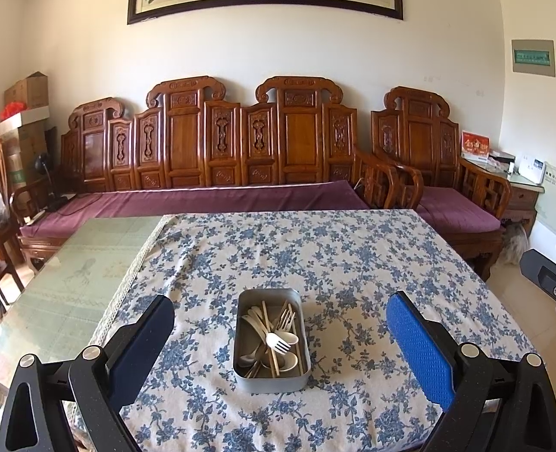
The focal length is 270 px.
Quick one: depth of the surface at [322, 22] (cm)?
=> Approximately 126.3 cm
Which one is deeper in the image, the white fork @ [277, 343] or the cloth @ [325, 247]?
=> The cloth
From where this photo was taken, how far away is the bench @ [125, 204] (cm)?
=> Approximately 133.7 cm
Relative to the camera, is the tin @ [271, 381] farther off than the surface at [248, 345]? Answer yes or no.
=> No
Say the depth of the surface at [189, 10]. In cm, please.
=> Approximately 118.6 cm
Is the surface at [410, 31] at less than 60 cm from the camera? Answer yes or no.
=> No
